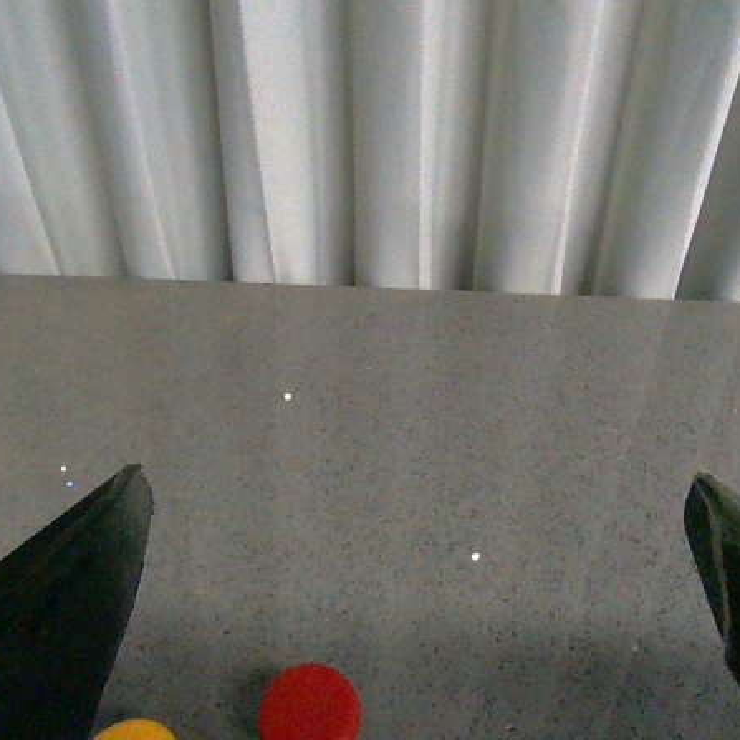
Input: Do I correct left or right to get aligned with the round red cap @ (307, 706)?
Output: Looks like left.
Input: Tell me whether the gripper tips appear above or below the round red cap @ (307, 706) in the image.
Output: The gripper tips appear above the round red cap @ (307, 706) in the image.
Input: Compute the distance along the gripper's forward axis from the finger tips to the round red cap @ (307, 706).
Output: Looks like 67 millimeters.
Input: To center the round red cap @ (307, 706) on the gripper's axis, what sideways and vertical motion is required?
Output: Move 25 millimeters to the left and 164 millimeters down.
